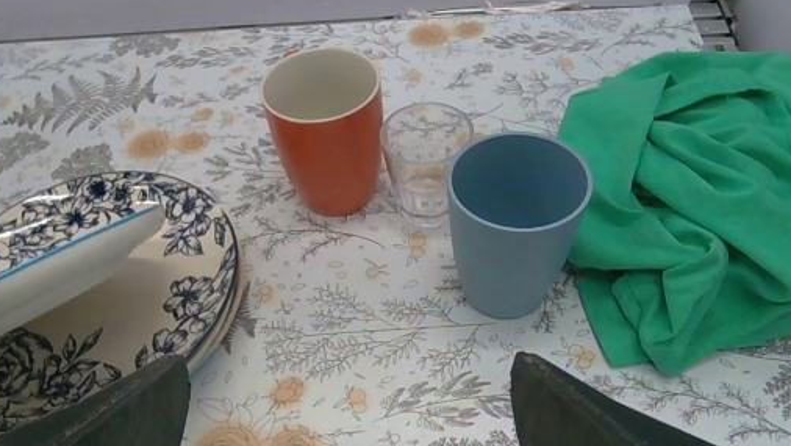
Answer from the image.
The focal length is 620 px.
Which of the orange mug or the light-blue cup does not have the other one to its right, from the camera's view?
The light-blue cup
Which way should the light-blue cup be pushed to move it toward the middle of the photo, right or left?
Left
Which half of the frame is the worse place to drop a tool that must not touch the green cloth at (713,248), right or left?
Right
